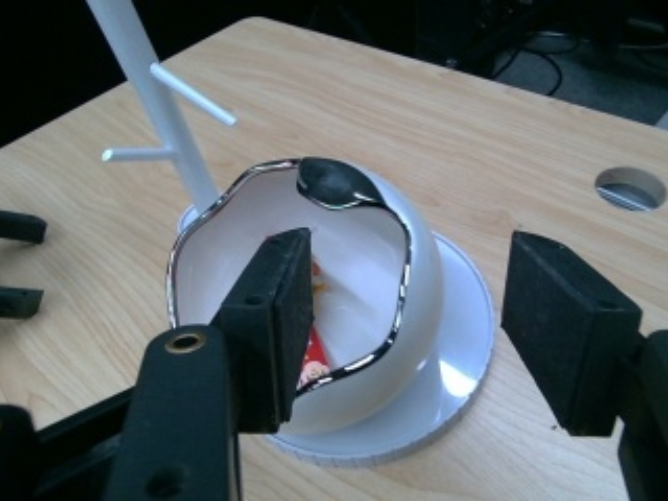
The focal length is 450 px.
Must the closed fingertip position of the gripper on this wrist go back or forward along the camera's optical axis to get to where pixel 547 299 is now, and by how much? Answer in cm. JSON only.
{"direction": "back", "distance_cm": 2.8}

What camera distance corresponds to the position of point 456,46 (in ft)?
4.754

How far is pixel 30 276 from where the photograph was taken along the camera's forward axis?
37.3 centimetres

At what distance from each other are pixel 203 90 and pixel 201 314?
35.8 centimetres

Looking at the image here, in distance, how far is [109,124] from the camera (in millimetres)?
505

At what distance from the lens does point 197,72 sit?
1.809 ft

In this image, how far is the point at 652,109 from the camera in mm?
1330

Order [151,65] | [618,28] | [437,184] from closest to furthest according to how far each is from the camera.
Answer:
[151,65] → [437,184] → [618,28]

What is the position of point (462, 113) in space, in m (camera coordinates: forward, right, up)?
(0.414, 0.121, 0.128)

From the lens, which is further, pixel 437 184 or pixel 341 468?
pixel 437 184

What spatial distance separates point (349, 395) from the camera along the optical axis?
18.0cm

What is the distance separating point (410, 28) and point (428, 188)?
4.256 feet

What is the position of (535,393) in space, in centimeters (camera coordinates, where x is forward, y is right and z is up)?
(24.0, 11.1, -7.9)

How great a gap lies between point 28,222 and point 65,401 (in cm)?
16.5

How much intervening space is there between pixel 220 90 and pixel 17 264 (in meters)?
0.262

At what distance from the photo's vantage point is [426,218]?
0.339 meters

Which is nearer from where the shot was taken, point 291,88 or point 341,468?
point 341,468

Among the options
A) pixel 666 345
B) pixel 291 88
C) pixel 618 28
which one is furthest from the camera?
pixel 618 28

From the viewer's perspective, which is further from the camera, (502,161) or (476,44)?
(476,44)

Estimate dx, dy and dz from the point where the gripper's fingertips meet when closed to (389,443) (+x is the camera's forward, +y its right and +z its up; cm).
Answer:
(11.3, 1.0, -8.8)

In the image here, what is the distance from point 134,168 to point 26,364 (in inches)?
7.86

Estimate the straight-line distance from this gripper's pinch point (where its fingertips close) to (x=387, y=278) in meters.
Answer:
0.159

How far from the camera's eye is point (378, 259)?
27.2cm

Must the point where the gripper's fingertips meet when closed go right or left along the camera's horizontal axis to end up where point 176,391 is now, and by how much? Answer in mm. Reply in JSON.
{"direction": "left", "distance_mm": 39}

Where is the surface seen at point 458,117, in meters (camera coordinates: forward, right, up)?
(0.412, 0.116, 0.123)

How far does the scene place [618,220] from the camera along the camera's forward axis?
0.305 meters
